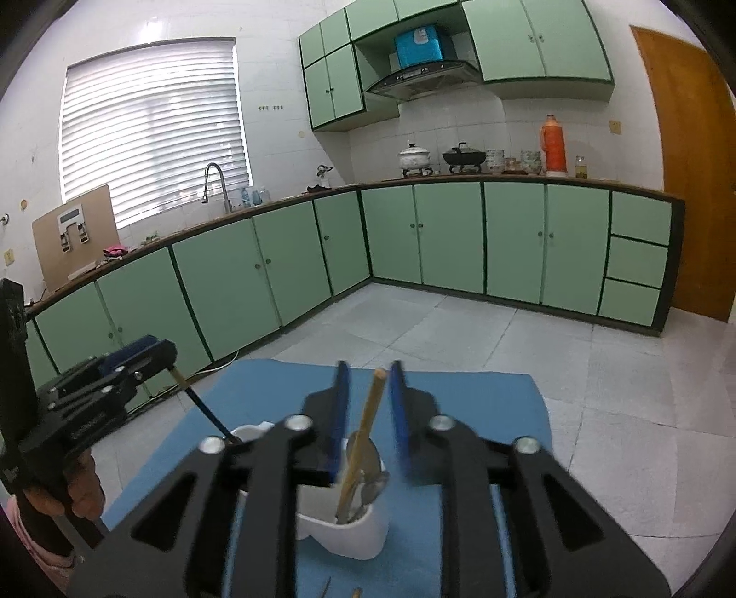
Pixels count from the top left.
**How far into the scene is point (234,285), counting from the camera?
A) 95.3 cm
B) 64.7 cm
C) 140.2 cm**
C

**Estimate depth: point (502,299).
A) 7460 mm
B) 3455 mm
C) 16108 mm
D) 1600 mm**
D

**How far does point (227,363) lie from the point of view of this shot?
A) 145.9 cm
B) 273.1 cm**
A

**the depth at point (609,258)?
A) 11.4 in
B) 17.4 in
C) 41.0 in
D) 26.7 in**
C

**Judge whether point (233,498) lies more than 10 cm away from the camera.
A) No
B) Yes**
A

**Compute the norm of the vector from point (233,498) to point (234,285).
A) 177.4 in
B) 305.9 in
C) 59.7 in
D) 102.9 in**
C

